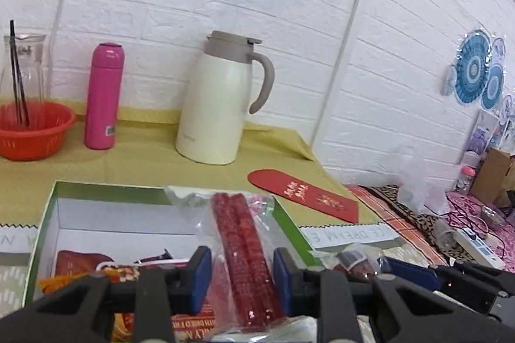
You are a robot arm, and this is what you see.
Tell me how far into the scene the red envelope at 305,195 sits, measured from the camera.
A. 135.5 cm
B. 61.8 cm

B

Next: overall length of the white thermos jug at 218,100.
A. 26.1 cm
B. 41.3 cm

A

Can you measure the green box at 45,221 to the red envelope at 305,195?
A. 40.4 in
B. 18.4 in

B

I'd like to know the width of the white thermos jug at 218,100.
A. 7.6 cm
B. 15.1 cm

B

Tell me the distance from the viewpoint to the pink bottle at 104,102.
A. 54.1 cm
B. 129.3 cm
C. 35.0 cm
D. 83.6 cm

A

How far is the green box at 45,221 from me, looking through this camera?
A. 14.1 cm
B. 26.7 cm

B

